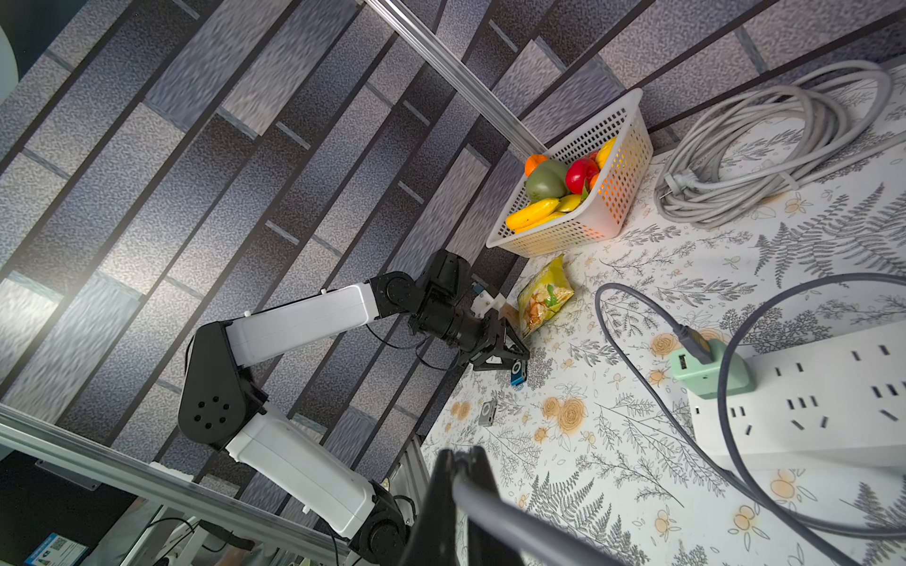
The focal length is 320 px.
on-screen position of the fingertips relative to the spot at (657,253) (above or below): below
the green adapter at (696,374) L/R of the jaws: right
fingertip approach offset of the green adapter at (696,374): 14 cm
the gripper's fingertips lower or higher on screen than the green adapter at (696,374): lower
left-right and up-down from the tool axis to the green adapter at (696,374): 19 cm to the right, 9 cm down
